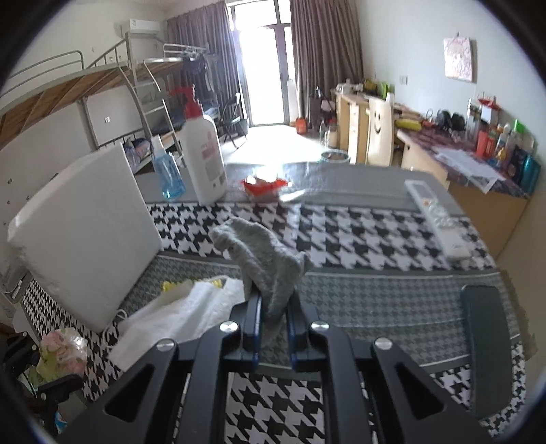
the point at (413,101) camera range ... 1.251 m
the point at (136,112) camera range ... 2.311 m
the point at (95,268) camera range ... 0.165 m
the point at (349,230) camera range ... 0.267 m
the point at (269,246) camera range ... 0.117 m
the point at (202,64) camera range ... 2.070 m
